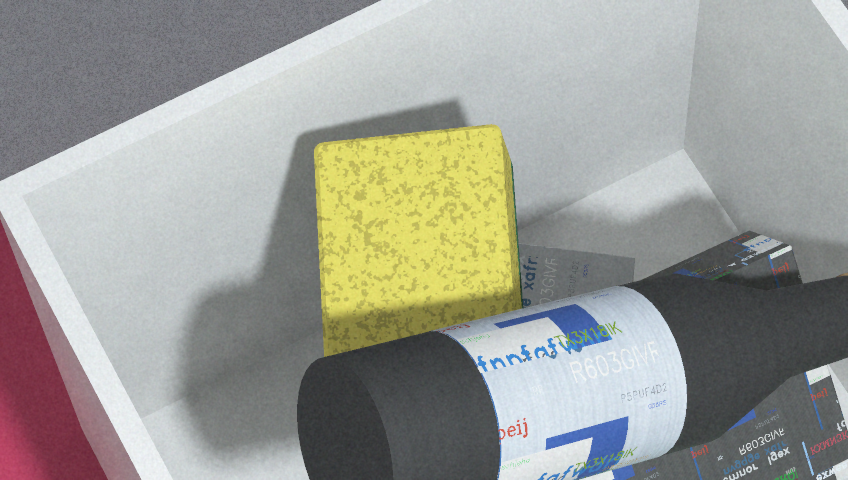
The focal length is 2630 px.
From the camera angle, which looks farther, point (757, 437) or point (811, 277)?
point (811, 277)

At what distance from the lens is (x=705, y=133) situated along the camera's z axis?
3.702ft

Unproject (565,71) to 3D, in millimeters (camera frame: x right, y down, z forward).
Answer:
(56, -67, 1050)

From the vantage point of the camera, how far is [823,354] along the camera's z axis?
3.040 feet

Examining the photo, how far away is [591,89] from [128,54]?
1.138m

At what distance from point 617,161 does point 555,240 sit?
44 millimetres

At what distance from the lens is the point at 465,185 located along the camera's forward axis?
0.937m

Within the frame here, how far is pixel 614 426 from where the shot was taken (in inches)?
33.92

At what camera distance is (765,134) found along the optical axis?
1.058 m

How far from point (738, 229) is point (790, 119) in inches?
5.17

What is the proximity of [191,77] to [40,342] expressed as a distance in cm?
103.0

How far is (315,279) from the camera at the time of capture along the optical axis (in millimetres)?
1091

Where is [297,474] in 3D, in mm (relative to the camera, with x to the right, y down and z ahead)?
(-53, 98, 1103)

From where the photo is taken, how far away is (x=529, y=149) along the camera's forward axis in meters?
1.091

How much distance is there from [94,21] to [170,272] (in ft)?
3.895

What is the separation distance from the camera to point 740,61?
3.430ft

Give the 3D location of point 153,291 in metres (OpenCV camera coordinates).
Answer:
(-0.106, 0.020, 1.028)

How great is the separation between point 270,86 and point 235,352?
0.196 metres

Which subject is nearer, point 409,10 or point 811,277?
point 409,10

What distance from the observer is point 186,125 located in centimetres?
93.8
